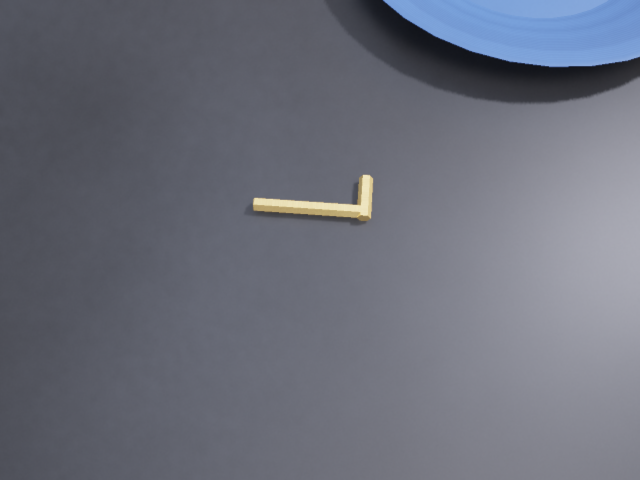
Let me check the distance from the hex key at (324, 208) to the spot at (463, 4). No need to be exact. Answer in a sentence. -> Going straight from the hex key at (324, 208) to the spot at (463, 4) covers 5 in.
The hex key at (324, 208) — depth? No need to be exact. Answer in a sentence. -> Seen from the camera, the hex key at (324, 208) lies at a depth of 10 in.
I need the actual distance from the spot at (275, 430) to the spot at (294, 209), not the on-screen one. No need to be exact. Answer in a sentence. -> In the real scene, the spot at (275, 430) and the spot at (294, 209) are separated by 4 in, point to point.
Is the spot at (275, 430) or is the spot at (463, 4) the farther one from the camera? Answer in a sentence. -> Seen from the camera, of the spot at (275, 430) and the spot at (463, 4) the further one is the spot at (463, 4).
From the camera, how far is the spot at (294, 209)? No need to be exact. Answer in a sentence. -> Relative to the camera, the spot at (294, 209) sits at a depth of 10 in.
